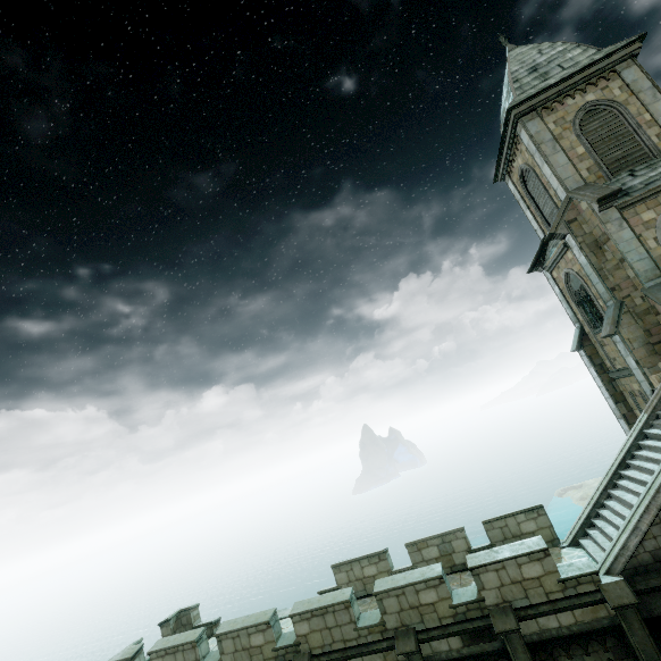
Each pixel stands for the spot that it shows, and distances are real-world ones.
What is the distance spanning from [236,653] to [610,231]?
2061cm

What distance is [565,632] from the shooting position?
940cm

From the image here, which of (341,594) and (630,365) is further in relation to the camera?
(630,365)

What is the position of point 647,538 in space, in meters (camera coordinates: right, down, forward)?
(8.31, 5.49, 9.47)

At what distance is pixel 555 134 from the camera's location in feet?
54.9

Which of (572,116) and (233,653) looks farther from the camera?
(572,116)

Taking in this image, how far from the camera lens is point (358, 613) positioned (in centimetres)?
1133

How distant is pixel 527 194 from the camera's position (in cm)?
1992

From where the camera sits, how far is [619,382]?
17.3 meters

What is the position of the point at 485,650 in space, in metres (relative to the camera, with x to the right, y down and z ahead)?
(4.28, 8.87, 9.83)

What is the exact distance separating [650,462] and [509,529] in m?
4.99

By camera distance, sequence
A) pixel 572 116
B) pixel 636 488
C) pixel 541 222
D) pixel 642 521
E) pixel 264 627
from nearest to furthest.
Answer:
pixel 642 521
pixel 636 488
pixel 264 627
pixel 572 116
pixel 541 222

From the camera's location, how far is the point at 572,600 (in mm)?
9399

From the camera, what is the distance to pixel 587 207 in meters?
15.1

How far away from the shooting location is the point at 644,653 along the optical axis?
29.0ft

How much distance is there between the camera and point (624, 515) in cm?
1061

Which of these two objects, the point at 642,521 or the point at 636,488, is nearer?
the point at 642,521

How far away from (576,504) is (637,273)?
3154 inches

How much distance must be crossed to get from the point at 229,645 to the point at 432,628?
273 inches

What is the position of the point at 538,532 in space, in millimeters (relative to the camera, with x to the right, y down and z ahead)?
(7416, 7218, 12825)

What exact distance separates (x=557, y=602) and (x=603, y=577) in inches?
56.4

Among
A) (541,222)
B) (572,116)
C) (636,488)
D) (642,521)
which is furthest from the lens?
(541,222)

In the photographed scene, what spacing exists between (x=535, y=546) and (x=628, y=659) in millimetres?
3124
